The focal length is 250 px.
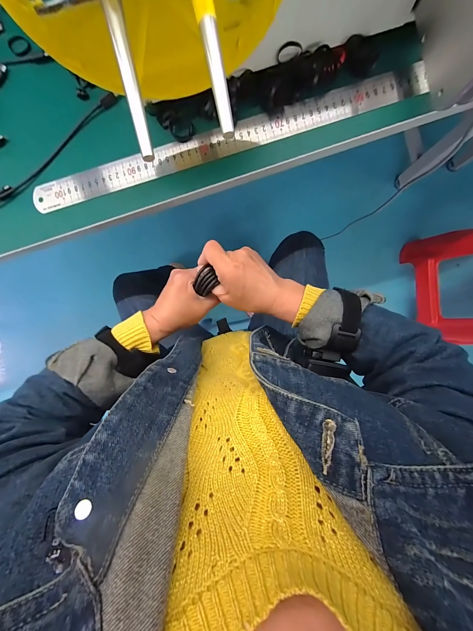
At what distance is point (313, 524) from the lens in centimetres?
14.0

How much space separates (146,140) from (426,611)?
27.7 cm

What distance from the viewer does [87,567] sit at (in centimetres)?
11.6

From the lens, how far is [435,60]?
0.877 ft

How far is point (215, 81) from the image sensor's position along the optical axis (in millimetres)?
160

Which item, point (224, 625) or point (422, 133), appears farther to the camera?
point (422, 133)

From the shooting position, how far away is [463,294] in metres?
1.115

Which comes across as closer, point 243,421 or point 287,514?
point 287,514

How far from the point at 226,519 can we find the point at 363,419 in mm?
106

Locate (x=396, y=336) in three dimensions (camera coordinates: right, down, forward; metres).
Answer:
(0.170, 0.022, 0.269)

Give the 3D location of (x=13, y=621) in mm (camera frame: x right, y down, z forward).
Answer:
(-99, 136, 113)

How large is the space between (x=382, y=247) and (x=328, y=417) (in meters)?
1.200

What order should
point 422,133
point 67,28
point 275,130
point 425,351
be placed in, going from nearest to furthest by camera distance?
point 67,28, point 425,351, point 275,130, point 422,133

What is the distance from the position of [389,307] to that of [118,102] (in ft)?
3.780

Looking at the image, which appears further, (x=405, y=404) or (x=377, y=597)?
(x=405, y=404)

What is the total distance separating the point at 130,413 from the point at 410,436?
184mm

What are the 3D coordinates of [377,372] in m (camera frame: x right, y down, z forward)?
(0.155, 0.062, 0.278)

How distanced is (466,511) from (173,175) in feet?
1.337

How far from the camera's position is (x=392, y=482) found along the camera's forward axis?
0.462 feet

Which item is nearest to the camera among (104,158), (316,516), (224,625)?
(224,625)

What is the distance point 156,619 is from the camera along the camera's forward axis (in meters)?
0.105

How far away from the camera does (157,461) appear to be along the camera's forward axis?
0.480ft

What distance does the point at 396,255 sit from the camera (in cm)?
108.0
